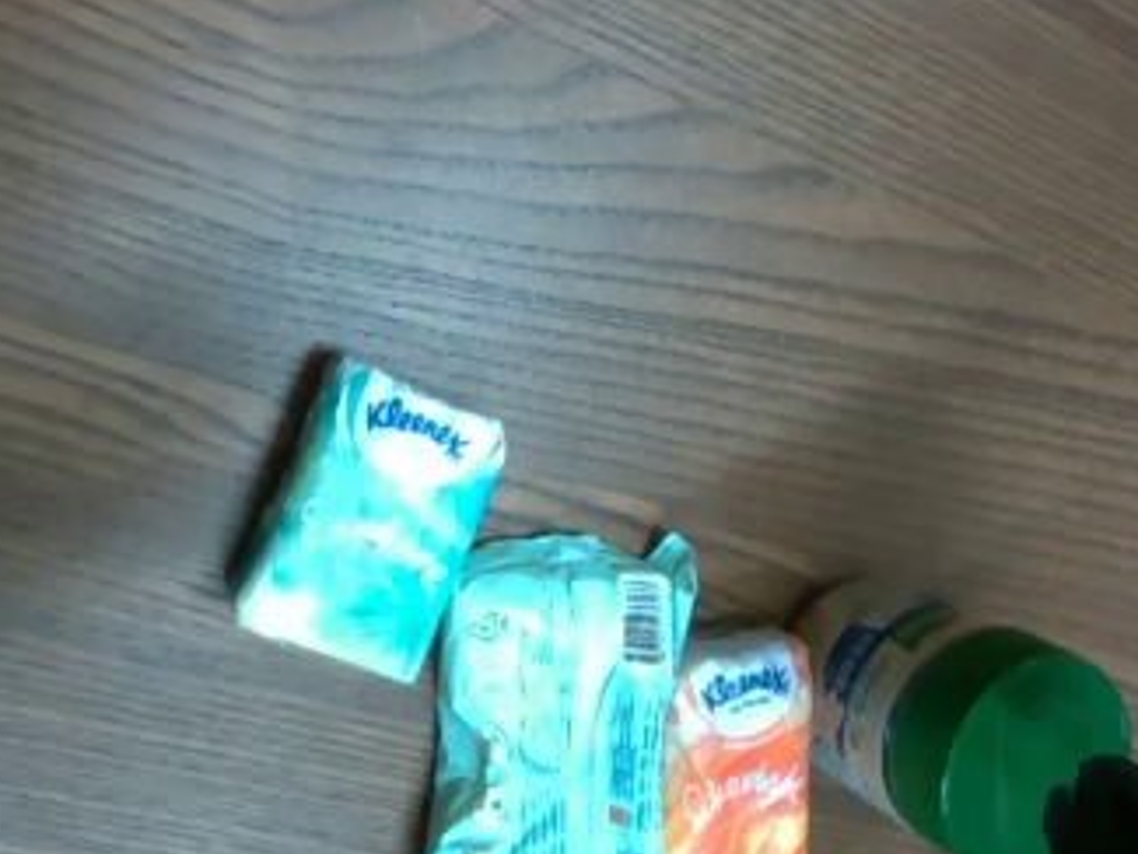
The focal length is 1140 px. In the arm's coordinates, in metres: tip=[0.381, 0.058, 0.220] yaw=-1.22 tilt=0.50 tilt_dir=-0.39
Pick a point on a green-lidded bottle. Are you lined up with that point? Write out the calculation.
Green-lidded bottle: at (968, 715)
Going straight down, the gripper lands at: (216, 446)
Offset right in the image ~ 0.185 m
Offset up in the image ~ -0.069 m
Image right, in the arm's axes = (cos(yaw), sin(yaw)) = (cos(-1.22), sin(-1.22)) = (0.344, -0.939)
Image up, in the arm's axes = (-sin(yaw), cos(yaw)) = (0.939, 0.344)
Move = offset right * image right + offset up * image up = 0.185 * (0.344, -0.939) + (-0.069) * (0.939, 0.344) = (-0.001, -0.197) m
New position = tip + move = (0.381, 0.058) + (-0.001, -0.197) = (0.380, -0.139) m
Distance to move = sqrt((-0.001)**2 + (-0.197)**2) = 0.197 m
Lined up (within 0.02 m)? 0.197 >= 0.02, so no
